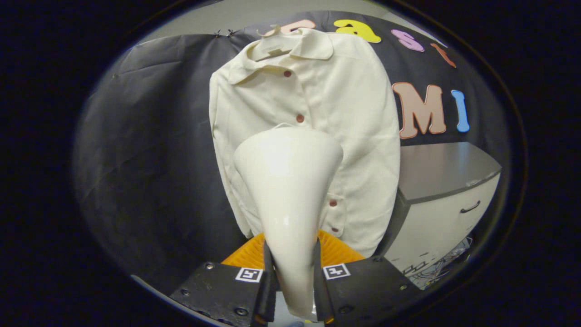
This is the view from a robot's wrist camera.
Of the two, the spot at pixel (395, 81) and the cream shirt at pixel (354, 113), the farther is the spot at pixel (395, 81).
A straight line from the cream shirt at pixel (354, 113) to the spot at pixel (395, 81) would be 54.1 centimeters long.
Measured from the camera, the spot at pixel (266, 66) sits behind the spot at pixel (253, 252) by 11.3 centimeters.
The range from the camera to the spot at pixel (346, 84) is 17.5 centimeters.
